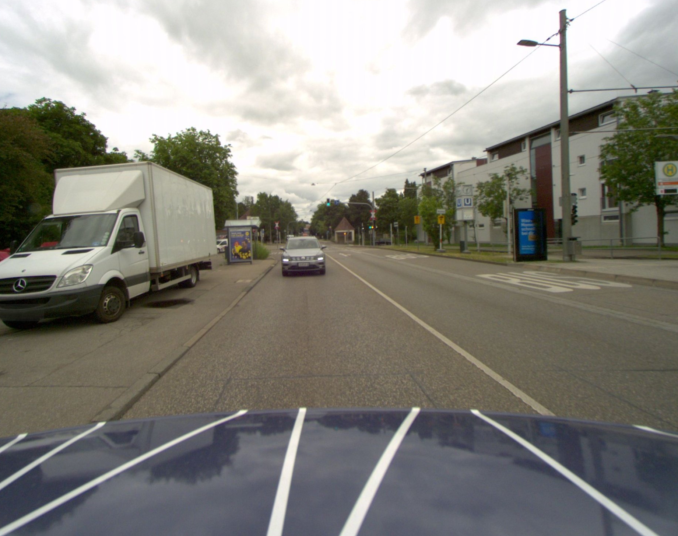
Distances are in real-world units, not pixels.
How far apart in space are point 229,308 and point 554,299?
803cm

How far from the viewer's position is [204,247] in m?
10.8

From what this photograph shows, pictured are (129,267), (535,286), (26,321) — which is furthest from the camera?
(535,286)

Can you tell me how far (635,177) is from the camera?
23.3 m

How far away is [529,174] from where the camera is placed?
3458 centimetres

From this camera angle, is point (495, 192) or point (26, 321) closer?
point (26, 321)

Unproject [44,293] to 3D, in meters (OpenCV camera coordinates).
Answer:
(-4.81, 0.42, 4.98)

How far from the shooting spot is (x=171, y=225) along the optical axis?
8313 mm

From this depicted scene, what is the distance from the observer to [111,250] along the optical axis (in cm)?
601

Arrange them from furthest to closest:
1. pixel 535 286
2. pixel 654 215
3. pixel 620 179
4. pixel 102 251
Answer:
pixel 654 215, pixel 620 179, pixel 535 286, pixel 102 251

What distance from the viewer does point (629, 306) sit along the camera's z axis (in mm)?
8061

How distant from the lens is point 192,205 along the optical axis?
9944mm

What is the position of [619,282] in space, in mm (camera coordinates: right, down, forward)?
(7660, 345, 10333)

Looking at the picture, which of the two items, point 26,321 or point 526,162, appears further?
point 526,162

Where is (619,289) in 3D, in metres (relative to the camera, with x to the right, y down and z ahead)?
(7.33, 0.52, 9.88)

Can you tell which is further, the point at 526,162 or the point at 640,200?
the point at 526,162

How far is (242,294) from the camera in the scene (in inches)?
387

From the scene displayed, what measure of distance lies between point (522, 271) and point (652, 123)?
16.3m

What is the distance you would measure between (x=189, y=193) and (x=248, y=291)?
3.56m

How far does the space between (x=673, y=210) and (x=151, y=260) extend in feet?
104

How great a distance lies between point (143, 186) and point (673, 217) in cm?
3192

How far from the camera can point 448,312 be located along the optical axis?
7.54m

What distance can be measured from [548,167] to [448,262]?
20.8 m
